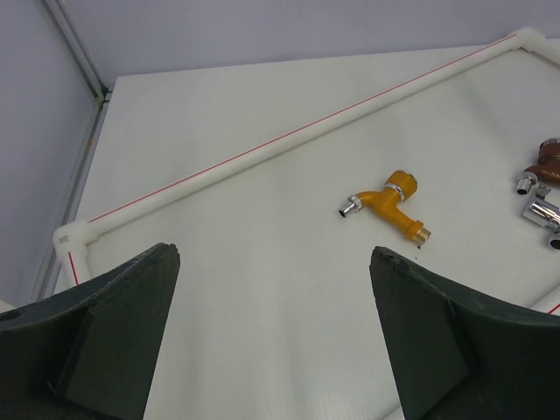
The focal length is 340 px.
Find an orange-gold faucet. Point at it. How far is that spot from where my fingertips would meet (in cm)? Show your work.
Where the fingertips would meet: at (273, 254), depth ≈ 14.9 cm
Orange-gold faucet: at (401, 185), depth ≈ 45.2 cm
Ahead = object depth - fingertip depth = 45.2 - 14.9 = 30.3 cm
Right of the fingertips ≈ 16.2 cm
Down from the fingertips ≈ -5.3 cm
Straight-line distance = √(ahead² + right² + down²) = √(30.3² + 16.2² + (-5.3)²) = 34.8 cm
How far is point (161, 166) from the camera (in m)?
0.532
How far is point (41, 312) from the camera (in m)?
0.076
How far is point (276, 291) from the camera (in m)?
0.408
